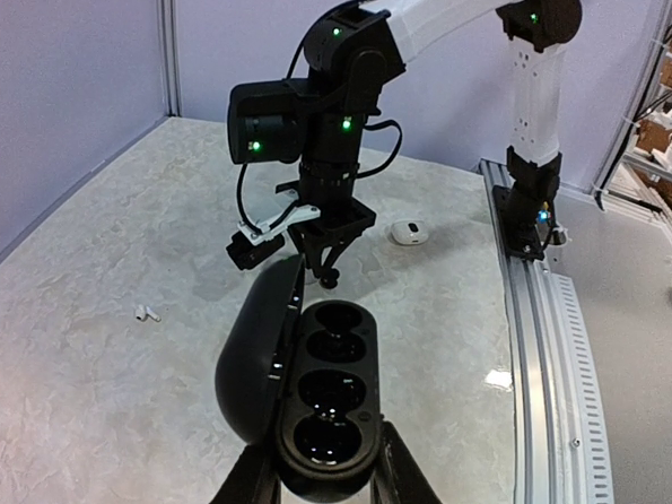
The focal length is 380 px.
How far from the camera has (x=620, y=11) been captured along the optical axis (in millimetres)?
494

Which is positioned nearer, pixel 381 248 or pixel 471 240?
pixel 381 248

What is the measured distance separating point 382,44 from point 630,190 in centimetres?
93.8

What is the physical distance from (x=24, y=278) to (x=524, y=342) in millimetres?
666

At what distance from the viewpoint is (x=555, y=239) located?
1.967 feet

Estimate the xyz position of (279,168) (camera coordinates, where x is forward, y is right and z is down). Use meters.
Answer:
(0.661, -0.099, -0.146)

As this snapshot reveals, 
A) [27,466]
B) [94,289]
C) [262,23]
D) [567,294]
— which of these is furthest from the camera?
[262,23]

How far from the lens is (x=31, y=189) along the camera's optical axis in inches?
19.20

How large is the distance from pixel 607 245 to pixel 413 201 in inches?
15.65

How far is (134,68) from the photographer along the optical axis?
66.8cm

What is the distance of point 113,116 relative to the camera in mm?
652

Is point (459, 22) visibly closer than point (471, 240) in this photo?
Yes

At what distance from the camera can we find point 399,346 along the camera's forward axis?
41.7 cm

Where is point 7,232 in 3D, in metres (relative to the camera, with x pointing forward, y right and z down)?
(0.453, -0.518, -0.027)

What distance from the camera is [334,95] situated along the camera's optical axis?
0.30 m

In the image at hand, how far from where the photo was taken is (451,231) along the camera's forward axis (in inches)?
22.99

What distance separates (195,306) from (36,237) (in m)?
0.31

